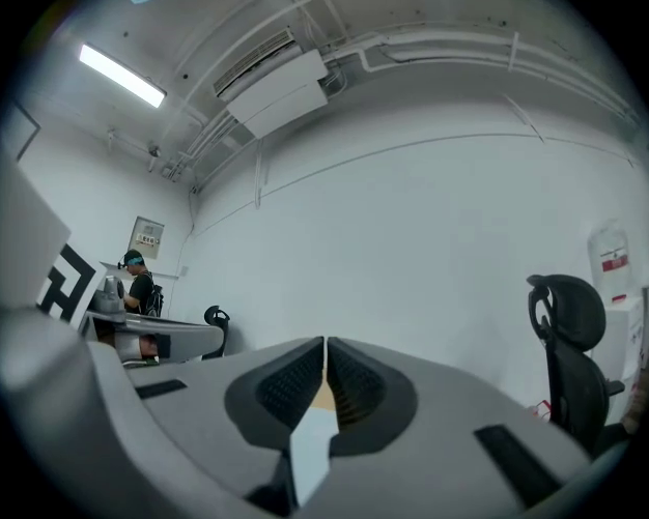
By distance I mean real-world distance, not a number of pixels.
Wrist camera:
The vector from the spot at pixel (257, 231) to the spot at pixel (283, 237) has a length of 0.33 m.
The distance from the camera to the spot at pixel (257, 231) comes out to 1.28 m.
By my estimate, the spot at pixel (365, 147) is 0.97 m from the camera.
A string stretched from the spot at pixel (265, 239) to the spot at pixel (411, 131) would measure 1.38 m.
Compared with the spot at pixel (411, 131), the spot at pixel (227, 313) is farther from the lens by 0.44 m.
Between the spot at pixel (346, 306) and the spot at pixel (283, 237), the object deeper in the scene is the spot at pixel (283, 237).
Along the camera's viewing axis, the spot at pixel (265, 239) is 1.21 m out.
Taking depth into account, the spot at pixel (227, 313) and the spot at pixel (365, 147) are 1.80 m apart.
